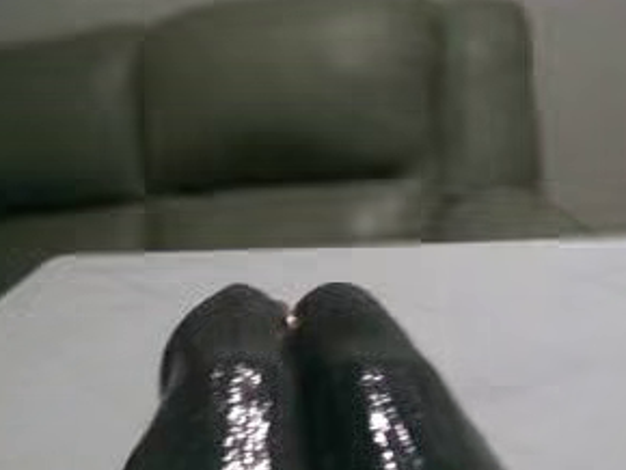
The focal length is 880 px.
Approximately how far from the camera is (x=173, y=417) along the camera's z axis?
0.237 ft

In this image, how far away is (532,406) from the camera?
49.4 centimetres

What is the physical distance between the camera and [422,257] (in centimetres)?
84.7

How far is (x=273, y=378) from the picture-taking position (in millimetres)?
77

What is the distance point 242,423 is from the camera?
70mm

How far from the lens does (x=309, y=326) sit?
0.090 metres

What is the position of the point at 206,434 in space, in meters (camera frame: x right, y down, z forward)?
(-0.009, 0.016, 0.069)

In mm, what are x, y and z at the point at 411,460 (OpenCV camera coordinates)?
(7, 17, 68)

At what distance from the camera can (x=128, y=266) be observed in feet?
2.793

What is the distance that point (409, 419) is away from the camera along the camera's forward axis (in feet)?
0.234

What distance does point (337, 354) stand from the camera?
80 millimetres
